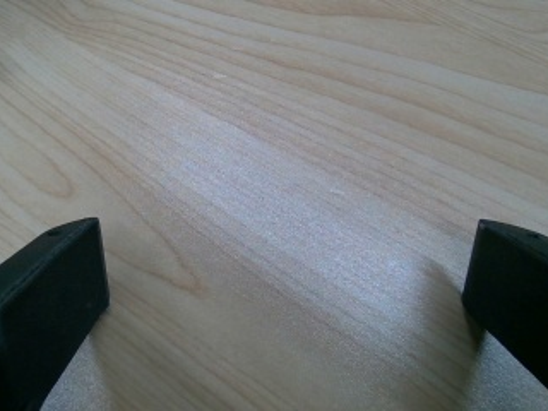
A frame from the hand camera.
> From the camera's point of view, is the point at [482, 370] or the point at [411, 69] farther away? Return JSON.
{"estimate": "point at [411, 69]"}
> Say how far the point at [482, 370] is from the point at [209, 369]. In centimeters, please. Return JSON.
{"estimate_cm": 6.5}
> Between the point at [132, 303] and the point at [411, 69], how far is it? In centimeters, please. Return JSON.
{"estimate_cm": 12.1}
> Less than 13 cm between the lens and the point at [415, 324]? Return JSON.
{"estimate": true}
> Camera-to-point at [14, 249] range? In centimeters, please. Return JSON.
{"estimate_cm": 9.8}
